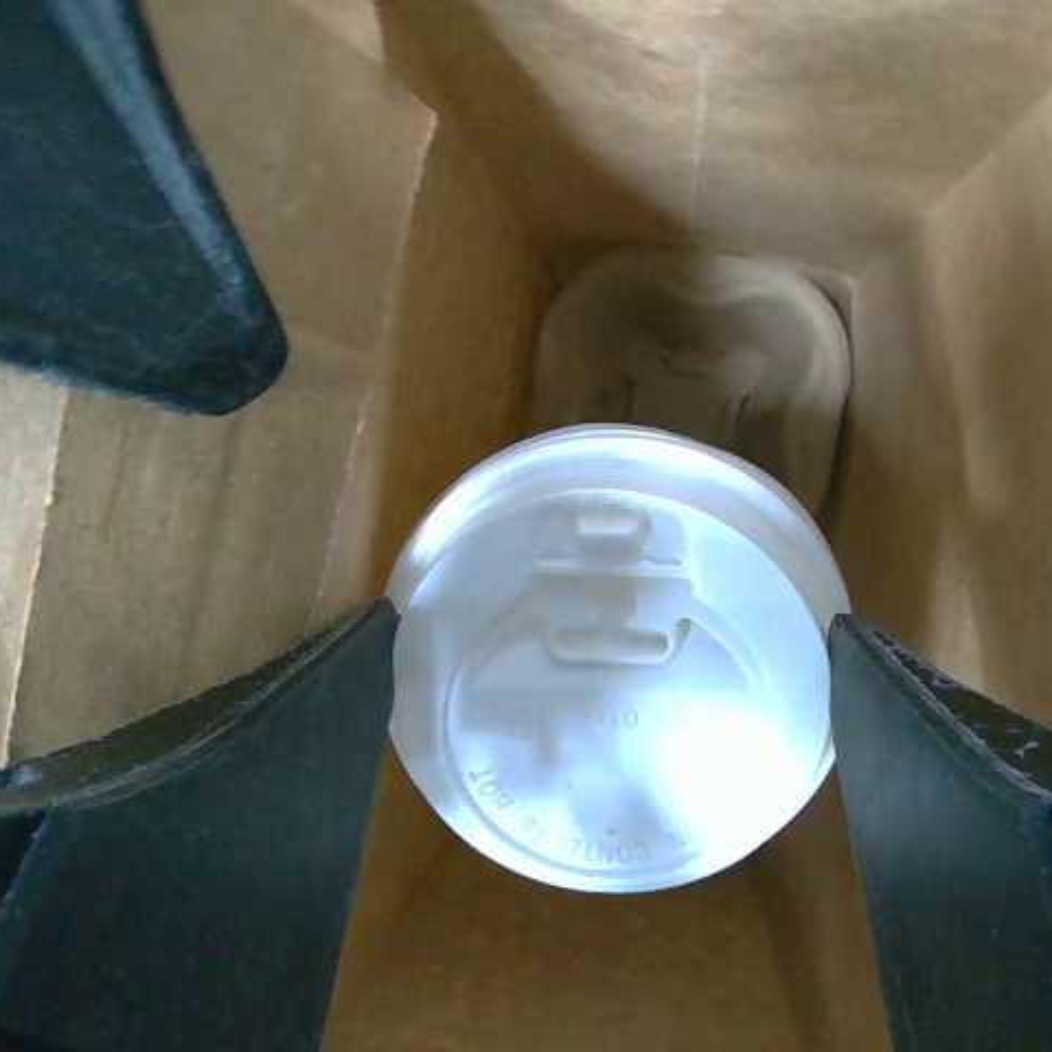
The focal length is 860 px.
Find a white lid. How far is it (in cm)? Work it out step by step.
Pixel: (619, 601)
Edge pixels: (618, 426), (618, 890)
Size in pixels = 890 - 426 = 464 px
Real size ≈ 8.2 cm
Depth = focal length * real size / size in pixels = 860 * 8.2 / 464 = 15.2 cm
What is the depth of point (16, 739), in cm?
9.5
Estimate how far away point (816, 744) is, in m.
0.148
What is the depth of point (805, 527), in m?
0.145
